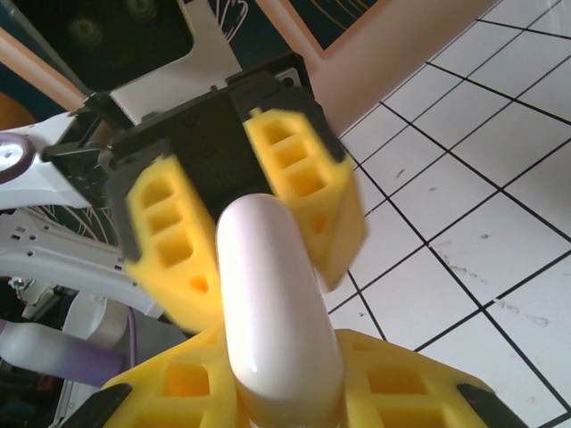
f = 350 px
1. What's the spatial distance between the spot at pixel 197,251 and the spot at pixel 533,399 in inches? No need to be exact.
about 12 inches
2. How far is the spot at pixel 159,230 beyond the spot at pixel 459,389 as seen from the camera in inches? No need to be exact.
about 2 inches
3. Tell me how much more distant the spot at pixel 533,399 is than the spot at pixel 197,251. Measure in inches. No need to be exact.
about 7 inches
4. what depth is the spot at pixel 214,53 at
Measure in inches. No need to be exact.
about 6 inches
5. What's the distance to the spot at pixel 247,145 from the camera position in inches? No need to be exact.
about 6 inches
